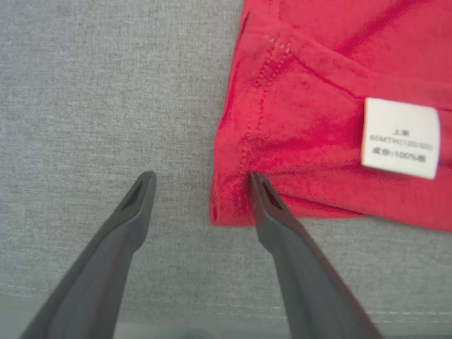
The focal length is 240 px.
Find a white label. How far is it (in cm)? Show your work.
Location: (400, 137)
Opposite edges: (363, 132), (439, 144)
Apparent size = √((439 − 363)² + (144 − 132)²) = 77 px
Physical size ≈ 3.0 cm
Distance from the camera = focal length × physical size / apparent size = 240 × 3.0 / 77 = 9.4 cm
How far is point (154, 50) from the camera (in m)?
0.116
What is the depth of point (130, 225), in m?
0.077
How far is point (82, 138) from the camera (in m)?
0.114
